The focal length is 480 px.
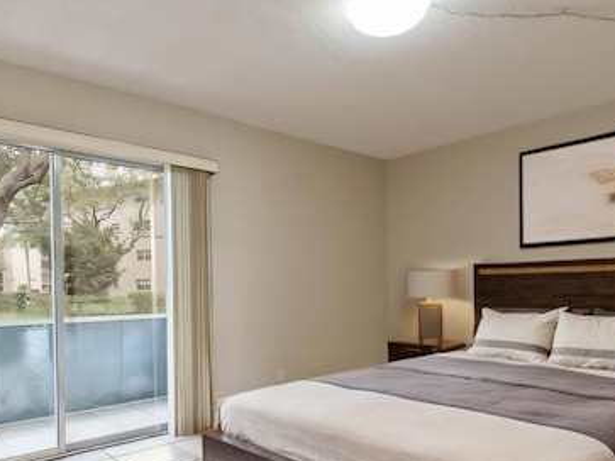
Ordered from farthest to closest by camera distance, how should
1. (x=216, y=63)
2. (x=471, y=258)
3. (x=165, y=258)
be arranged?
(x=471, y=258) → (x=165, y=258) → (x=216, y=63)

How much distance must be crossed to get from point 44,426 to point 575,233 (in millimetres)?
4460

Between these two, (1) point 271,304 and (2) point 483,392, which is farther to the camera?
(1) point 271,304

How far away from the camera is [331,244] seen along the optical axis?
4.96m

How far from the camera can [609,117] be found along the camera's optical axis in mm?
3958

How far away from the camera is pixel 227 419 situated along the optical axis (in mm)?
2596

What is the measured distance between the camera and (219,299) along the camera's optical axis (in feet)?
13.2

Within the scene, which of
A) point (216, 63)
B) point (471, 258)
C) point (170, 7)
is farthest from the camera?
point (471, 258)

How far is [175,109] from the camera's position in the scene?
387 centimetres

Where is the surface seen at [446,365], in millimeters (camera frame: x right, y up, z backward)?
(966, -951, -3340)

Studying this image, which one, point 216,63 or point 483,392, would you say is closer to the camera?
point 483,392

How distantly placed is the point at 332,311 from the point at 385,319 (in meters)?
0.87

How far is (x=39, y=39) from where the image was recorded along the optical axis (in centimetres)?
279

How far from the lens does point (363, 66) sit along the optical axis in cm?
324

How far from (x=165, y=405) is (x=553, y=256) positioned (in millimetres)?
3547

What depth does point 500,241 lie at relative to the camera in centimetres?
452

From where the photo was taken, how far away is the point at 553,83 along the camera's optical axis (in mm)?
3582

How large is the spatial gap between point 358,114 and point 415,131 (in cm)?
74

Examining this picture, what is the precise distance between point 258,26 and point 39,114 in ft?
5.32

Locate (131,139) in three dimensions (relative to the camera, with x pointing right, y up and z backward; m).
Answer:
(-1.32, 0.67, -3.58)

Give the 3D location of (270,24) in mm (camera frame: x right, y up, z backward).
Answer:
(-209, 1109, -2683)

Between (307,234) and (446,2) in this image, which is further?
(307,234)

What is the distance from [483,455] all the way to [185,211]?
2.82 meters
